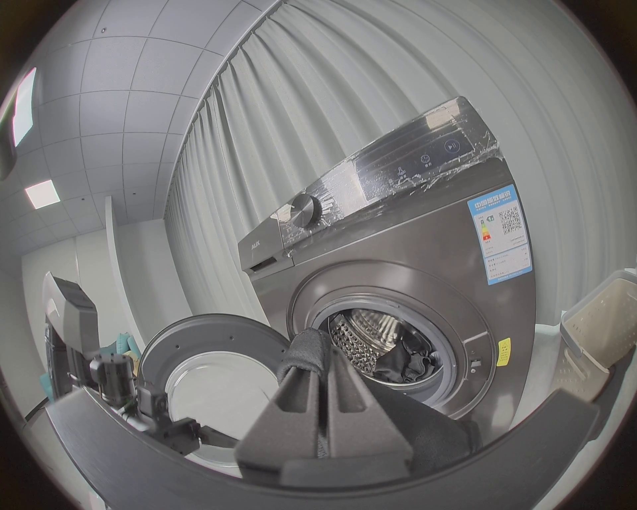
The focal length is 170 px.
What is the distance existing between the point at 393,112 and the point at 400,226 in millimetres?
728

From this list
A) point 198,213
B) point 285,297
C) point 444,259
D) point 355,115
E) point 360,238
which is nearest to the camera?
point 444,259

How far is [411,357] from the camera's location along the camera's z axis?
449mm

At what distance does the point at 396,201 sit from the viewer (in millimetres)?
208

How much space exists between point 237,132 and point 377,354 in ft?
5.618

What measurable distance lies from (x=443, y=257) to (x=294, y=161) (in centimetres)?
95.0

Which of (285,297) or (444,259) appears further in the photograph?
(285,297)

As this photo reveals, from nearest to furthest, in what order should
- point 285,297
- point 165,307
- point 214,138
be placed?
point 285,297 < point 214,138 < point 165,307

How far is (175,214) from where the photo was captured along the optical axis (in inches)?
99.82

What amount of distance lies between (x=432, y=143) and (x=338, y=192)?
0.147 metres

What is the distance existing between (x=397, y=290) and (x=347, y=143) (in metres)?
0.771

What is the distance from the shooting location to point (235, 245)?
4.524 ft

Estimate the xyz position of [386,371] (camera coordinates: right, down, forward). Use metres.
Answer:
(0.195, 0.337, 0.421)

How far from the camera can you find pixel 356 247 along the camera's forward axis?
10.28 inches

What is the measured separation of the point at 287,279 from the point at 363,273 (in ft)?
0.570

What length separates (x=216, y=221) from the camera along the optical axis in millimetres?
1512

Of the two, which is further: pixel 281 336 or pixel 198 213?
pixel 198 213

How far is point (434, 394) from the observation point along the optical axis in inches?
9.36

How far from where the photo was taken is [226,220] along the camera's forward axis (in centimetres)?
140.0

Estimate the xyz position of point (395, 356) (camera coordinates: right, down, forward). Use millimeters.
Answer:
(233, 309, 451)

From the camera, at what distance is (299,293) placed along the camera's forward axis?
378mm

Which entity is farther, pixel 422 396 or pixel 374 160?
pixel 422 396

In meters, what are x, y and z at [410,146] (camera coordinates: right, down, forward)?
(0.117, -0.137, 0.181)
